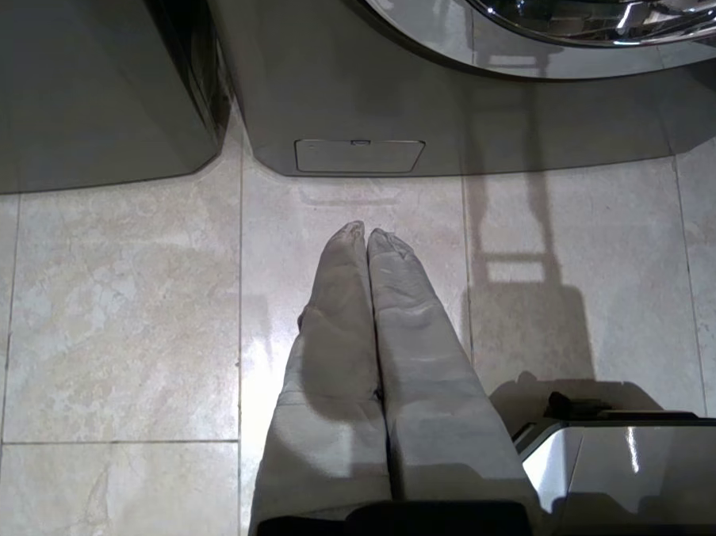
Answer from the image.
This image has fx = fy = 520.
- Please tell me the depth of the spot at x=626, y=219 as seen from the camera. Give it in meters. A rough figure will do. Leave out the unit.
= 0.82
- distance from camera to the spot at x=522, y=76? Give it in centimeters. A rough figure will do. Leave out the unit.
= 50
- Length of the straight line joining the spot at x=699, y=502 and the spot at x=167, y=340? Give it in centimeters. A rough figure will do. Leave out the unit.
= 64
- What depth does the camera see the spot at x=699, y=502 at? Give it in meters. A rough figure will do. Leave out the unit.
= 0.50
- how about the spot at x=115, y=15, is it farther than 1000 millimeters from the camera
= no
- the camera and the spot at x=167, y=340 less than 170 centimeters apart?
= yes
